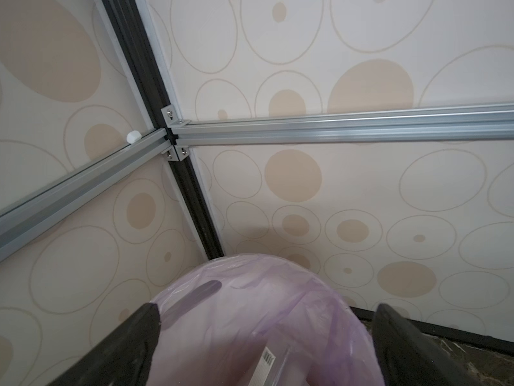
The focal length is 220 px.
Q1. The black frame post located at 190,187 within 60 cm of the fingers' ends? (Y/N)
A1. Y

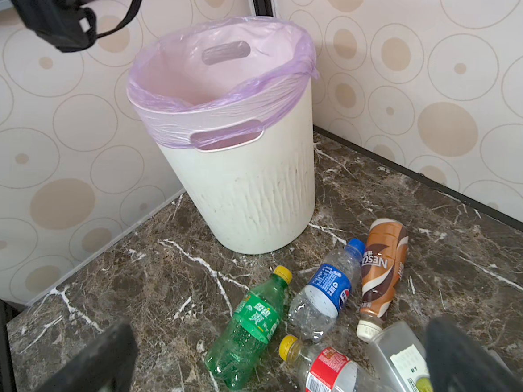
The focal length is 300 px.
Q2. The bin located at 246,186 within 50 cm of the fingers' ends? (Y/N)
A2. Y

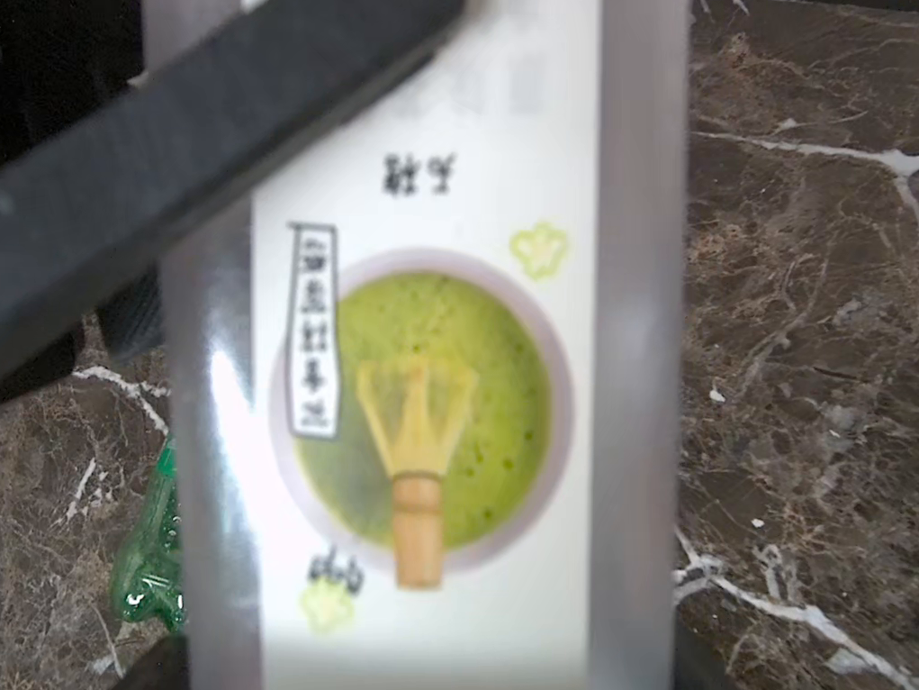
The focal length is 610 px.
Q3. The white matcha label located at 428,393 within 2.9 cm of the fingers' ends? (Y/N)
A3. N

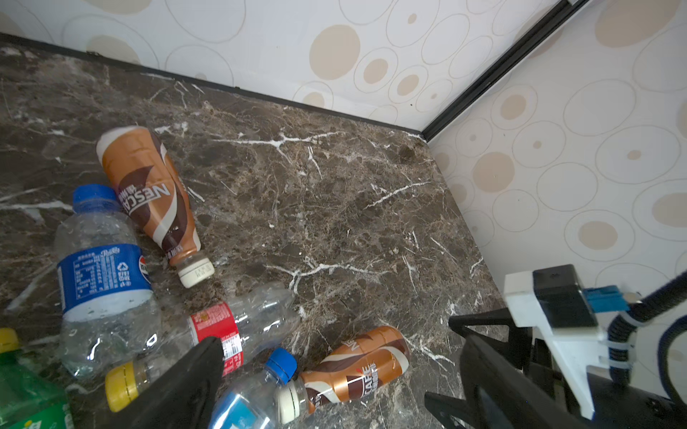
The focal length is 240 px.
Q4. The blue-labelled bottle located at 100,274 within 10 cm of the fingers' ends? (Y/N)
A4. N

